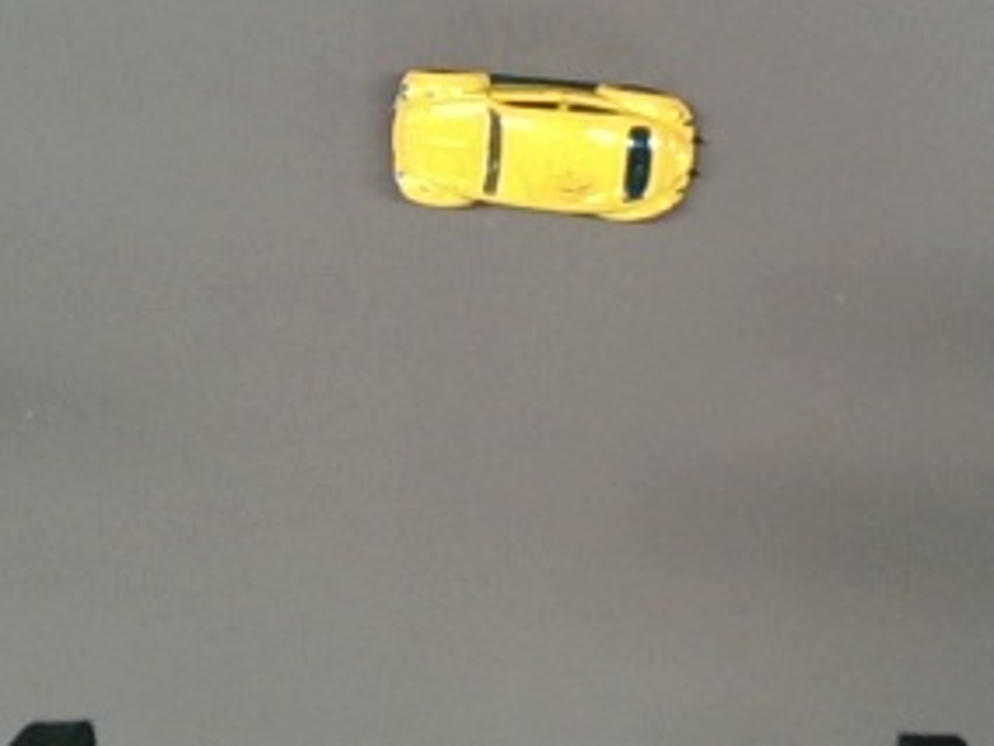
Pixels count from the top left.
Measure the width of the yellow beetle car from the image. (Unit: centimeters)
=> Roughly 4.6 cm
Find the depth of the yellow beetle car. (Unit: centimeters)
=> Roughly 45.8 cm
